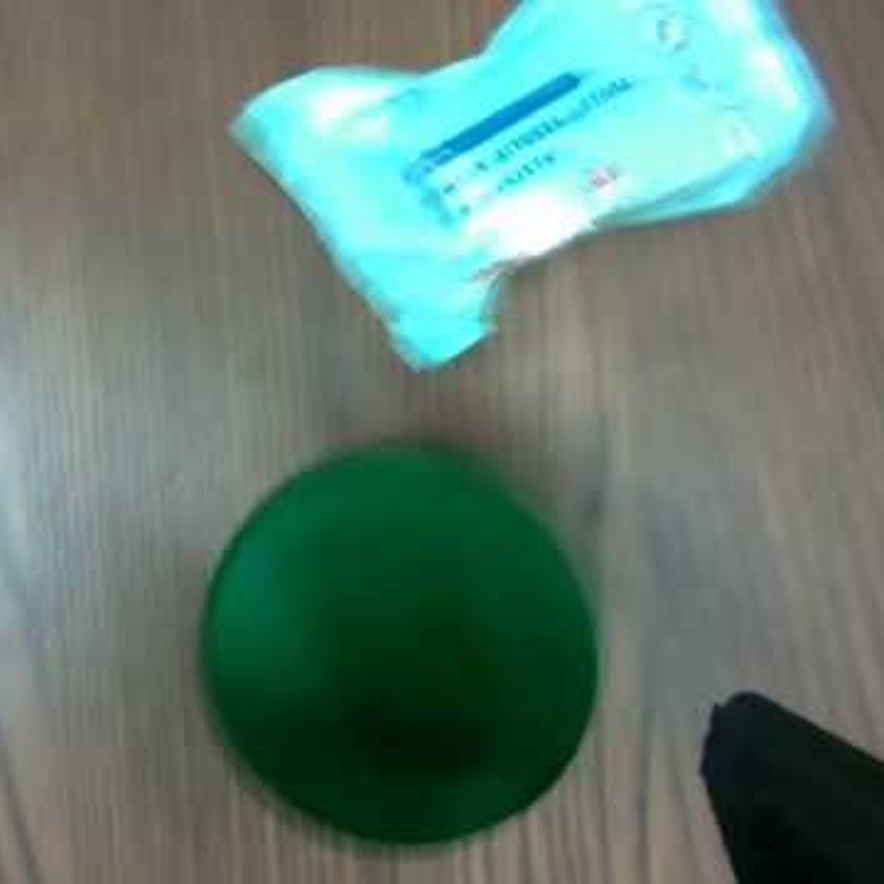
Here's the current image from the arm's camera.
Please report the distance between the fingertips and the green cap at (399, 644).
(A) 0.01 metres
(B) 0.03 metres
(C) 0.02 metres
B
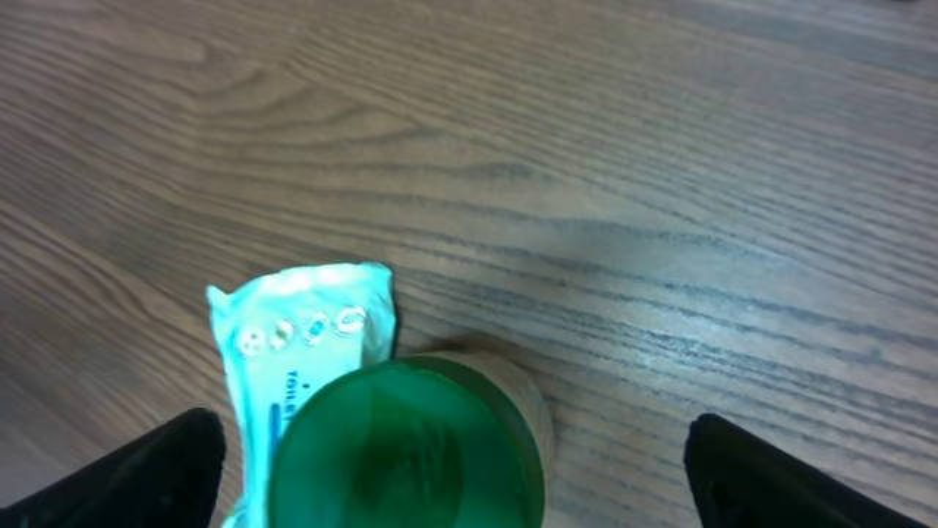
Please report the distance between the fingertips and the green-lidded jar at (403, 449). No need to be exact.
0.02 metres.
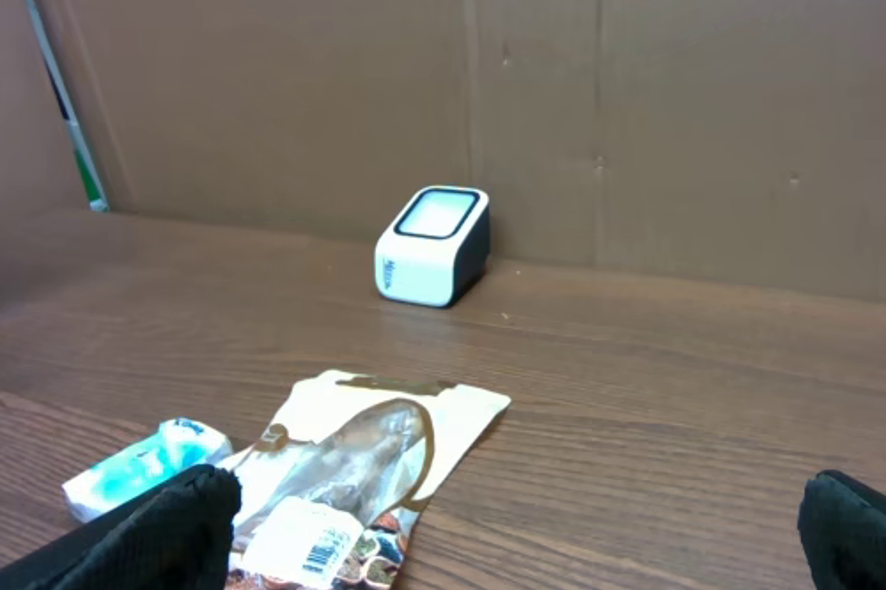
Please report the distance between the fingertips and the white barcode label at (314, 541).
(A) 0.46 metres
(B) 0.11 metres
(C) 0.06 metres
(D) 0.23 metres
D
